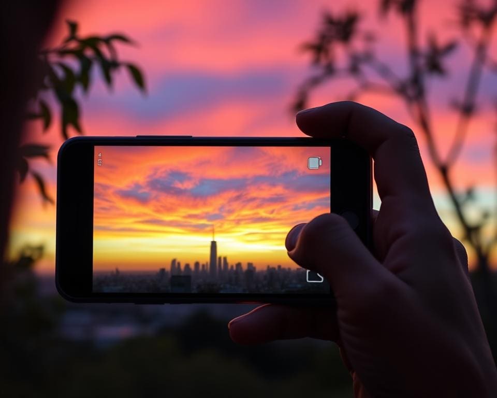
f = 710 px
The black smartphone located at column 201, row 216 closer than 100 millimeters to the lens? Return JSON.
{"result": false}
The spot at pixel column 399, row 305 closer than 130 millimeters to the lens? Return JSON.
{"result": false}
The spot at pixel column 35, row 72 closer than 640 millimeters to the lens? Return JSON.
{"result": true}
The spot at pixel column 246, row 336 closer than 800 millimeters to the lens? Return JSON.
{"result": true}
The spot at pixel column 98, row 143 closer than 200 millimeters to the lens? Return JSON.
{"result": false}
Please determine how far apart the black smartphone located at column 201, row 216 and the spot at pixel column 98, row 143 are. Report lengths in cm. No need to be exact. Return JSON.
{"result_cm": 6}
